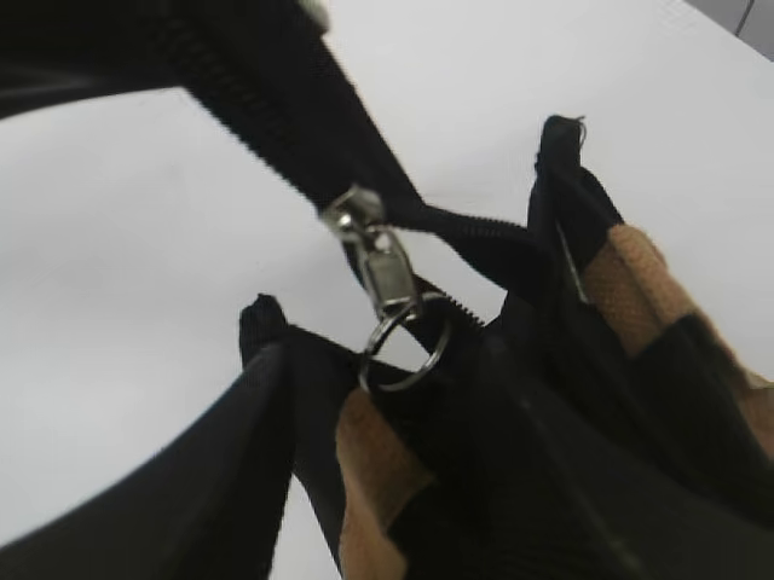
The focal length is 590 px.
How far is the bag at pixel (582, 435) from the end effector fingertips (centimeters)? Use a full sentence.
The distance from the fingertips to the bag is 4.6 centimetres.
